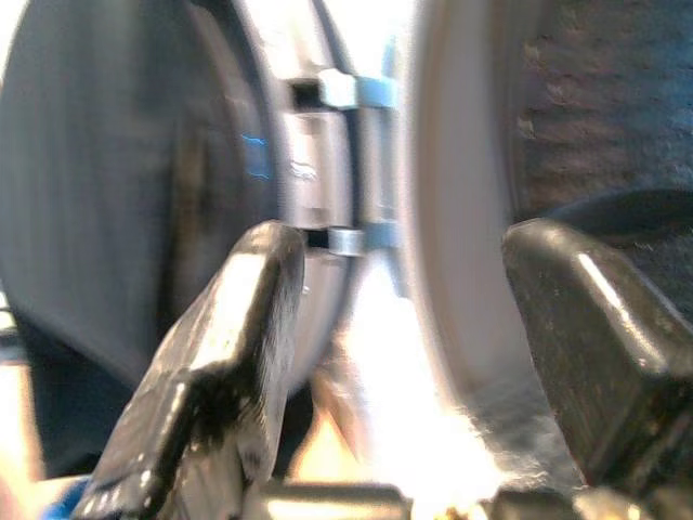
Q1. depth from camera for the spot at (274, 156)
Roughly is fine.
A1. 10 inches

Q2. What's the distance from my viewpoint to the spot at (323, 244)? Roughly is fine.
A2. 10 inches

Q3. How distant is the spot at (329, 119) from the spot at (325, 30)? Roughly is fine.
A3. 2 inches

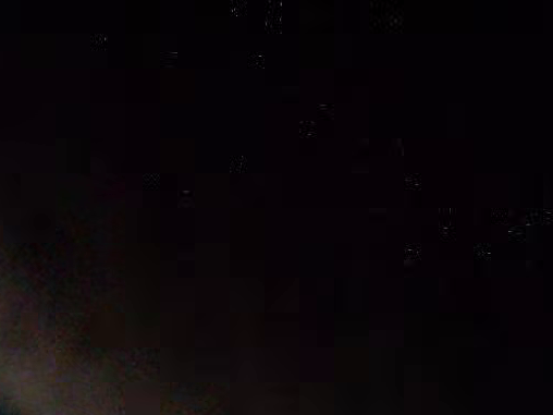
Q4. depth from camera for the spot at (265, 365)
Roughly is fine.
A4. 2 inches

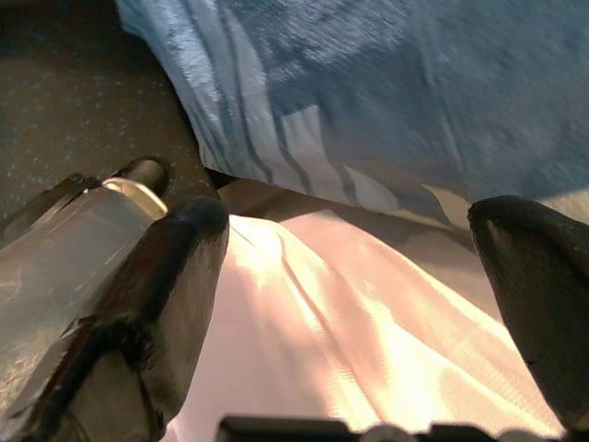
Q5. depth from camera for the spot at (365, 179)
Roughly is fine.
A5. 10 inches

